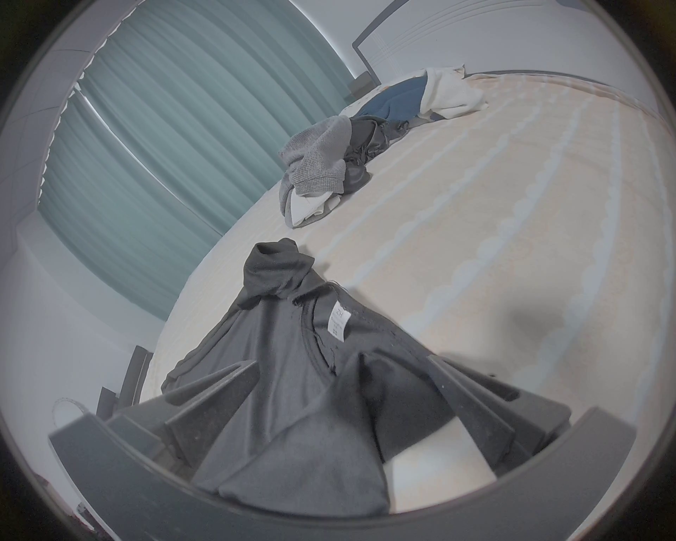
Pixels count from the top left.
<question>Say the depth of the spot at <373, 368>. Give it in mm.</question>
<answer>about 116 millimeters</answer>
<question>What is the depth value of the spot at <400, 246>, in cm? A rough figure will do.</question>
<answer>about 17 centimeters</answer>
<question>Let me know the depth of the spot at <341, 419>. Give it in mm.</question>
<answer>about 105 millimeters</answer>
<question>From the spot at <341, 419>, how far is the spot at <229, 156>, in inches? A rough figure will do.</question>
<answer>about 64 inches</answer>
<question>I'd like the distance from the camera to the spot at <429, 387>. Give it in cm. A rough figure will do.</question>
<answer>about 9 centimeters</answer>
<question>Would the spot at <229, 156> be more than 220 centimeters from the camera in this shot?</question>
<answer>no</answer>
